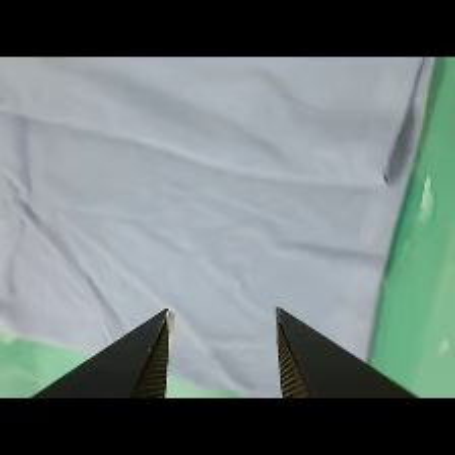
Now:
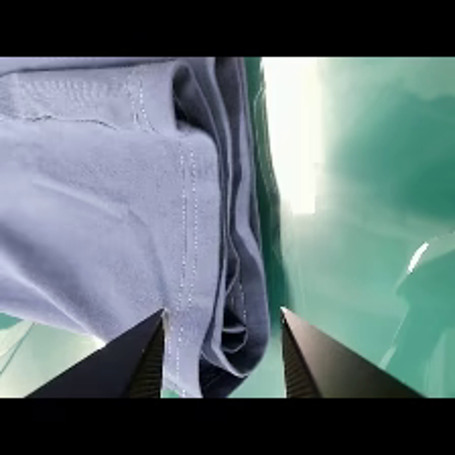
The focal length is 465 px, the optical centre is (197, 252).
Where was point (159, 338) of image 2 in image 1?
on the gripper
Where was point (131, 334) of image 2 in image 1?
on the gripper
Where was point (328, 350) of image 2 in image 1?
on the gripper
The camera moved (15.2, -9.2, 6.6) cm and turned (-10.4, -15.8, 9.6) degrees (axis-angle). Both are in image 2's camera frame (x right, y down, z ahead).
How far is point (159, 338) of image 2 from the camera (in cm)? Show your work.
Same point in image 1: it moves with the camera, so can't triangulate
Depth ≈ 15.3 cm
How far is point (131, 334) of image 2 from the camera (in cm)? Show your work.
Same point in image 1: it moves with the camera, so can't triangulate
Depth ≈ 14.3 cm
